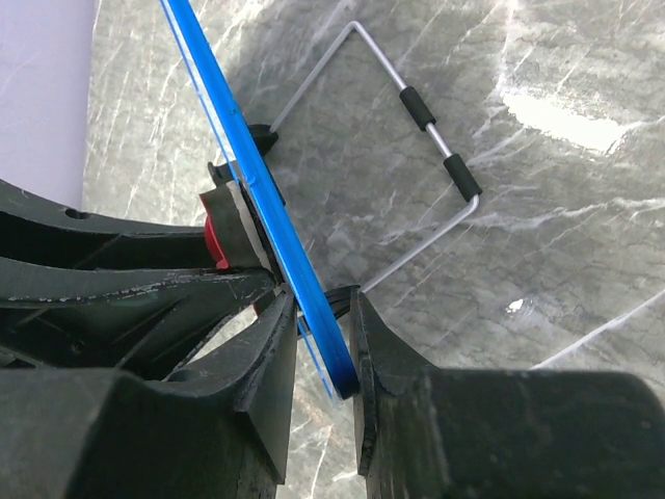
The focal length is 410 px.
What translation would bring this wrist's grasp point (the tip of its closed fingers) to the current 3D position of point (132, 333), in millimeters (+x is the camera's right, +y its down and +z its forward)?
(-81, 17, 18)

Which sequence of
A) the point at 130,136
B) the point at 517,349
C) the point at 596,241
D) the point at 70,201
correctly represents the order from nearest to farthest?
the point at 596,241, the point at 517,349, the point at 130,136, the point at 70,201

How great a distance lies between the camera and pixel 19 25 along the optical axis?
53.4 centimetres

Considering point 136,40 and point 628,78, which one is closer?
point 628,78

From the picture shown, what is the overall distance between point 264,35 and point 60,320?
27.2 centimetres

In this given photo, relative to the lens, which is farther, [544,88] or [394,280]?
[394,280]

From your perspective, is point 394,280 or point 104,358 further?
point 394,280

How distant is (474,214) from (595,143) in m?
0.067

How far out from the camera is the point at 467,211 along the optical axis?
232 millimetres

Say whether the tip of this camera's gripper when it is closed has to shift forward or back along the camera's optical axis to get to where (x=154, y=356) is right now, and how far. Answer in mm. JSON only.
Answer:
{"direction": "forward", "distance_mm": 30}

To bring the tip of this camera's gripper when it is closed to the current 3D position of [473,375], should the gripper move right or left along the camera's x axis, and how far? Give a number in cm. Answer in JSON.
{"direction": "right", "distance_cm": 1.6}

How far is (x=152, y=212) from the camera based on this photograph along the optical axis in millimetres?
497

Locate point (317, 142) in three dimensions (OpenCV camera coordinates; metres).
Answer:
(-0.018, -0.078, 0.304)

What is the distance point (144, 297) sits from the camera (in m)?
0.158

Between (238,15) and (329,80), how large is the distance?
130mm

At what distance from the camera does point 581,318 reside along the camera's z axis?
0.199 meters

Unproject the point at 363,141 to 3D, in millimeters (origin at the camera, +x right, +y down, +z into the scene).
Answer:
(15, -71, 276)

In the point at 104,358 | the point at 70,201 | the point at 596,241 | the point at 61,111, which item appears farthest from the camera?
the point at 70,201

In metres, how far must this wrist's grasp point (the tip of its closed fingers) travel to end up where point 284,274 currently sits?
0.037

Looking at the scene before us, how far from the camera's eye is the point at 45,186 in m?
0.644

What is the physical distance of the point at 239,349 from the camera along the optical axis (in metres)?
0.089

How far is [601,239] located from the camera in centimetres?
19.0

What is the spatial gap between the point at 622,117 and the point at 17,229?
256 millimetres

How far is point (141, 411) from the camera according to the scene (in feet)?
0.142

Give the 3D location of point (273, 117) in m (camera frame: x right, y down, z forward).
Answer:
(-0.055, -0.106, 0.332)

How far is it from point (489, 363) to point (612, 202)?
0.106 meters

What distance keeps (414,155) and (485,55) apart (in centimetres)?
6.6
